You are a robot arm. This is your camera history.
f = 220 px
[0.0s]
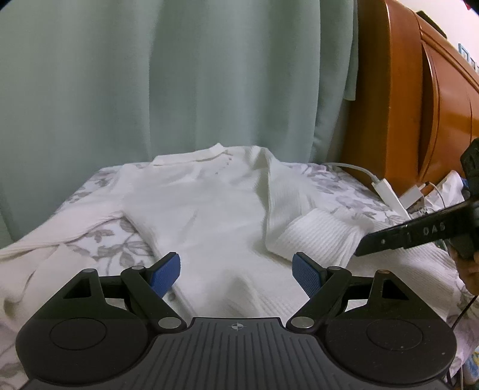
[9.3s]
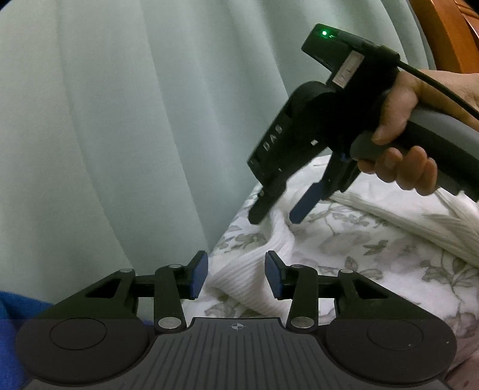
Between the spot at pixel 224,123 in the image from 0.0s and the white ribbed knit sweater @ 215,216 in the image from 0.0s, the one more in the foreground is the white ribbed knit sweater @ 215,216 in the image from 0.0s.
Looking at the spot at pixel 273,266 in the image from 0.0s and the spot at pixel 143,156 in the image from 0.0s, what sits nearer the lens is the spot at pixel 273,266 in the image from 0.0s.
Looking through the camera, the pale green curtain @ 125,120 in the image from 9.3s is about 390 millimeters away.
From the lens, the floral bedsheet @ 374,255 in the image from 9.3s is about 219 millimeters away.
